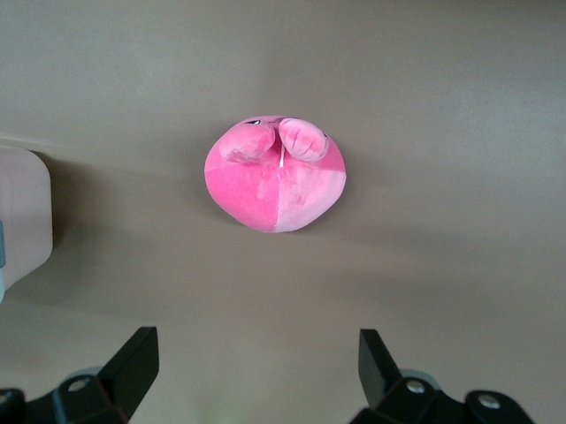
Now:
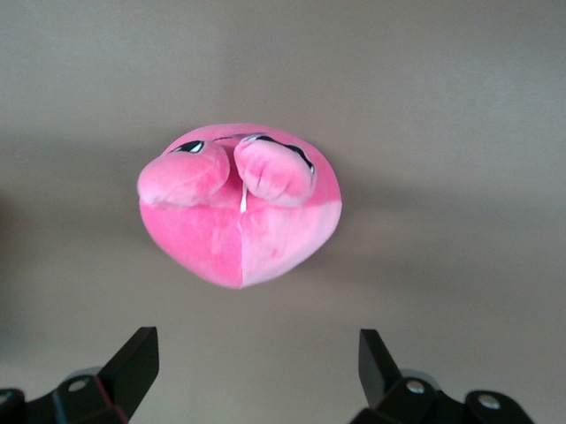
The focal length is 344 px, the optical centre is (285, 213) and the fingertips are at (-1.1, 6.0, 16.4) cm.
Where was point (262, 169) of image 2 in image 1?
[296, 133]
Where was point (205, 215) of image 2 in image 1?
[256, 170]
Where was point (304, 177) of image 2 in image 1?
[321, 140]
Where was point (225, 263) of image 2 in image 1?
[266, 204]
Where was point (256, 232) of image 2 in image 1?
[289, 181]
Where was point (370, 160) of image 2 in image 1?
[368, 148]
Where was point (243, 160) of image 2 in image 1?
[285, 129]
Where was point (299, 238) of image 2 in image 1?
[316, 191]
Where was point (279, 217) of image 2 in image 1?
[303, 173]
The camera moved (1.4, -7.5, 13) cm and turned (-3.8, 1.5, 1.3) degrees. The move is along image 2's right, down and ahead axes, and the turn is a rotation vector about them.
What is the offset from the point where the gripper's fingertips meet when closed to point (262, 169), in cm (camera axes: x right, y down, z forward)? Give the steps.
Same point in image 1: (296, 133)
Lens distortion: small
Without the rotation = (296, 133) rotated by (3.8, -1.5, -1.3) degrees = (285, 108)
Shift in y = 108 - 169 = -61 px
Pixels from centre = 108 - 213 = -105 px
Depth = (focal length · move down - pixels from centre · move ahead) / shift = (344 · (-7.5) - (-105) · 13) / (-61) = (-2580 - (-1365)) / (-61) = -1215 / (-61) = 19.9 cm
Right of the camera = (x - centre x) · depth / focal length = (262 - 285) · 19.9 / 344 = -1.3 cm
Down from the camera = (y - centre y) · depth / focal length = (169 - 213) · 19.9 / 344 = -2.5 cm
Offset = (right, down, depth) - fingertips = (-1.3, -2.5, 19.9) - (-1.1, 6.0, 16.4) = (-0.2, -8.5, 3.5) cm
Between the fingers? no
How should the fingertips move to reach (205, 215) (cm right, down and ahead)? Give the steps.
Same point in image 1: (256, 170)
Lens distortion: small
Without the rotation = (256, 170) rotated by (3.8, -1.5, -1.3) degrees = (245, 147)
Shift in y = 147 - 215 = -68 px
Pixels from centre = 147 - 213 = -66 px
Depth = (focal length · move down - pixels from centre · move ahead) / shift = (344 · (-7.5) - (-66) · 13) / (-68) = (-2580 - (-858)) / (-68) = -1722 / (-68) = 25.3 cm
Right of the camera = (x - centre x) · depth / focal length = (205 - 285) · 25.3 / 344 = -5.9 cm
Down from the camera = (y - centre y) · depth / focal length = (215 - 213) · 25.3 / 344 = 0.1 cm
Offset = (right, down, depth) - fingertips = (-5.9, 0.1, 25.3) - (-1.1, 6.0, 16.4) = (-4.8, -5.9, 8.9) cm
Between the fingers? no
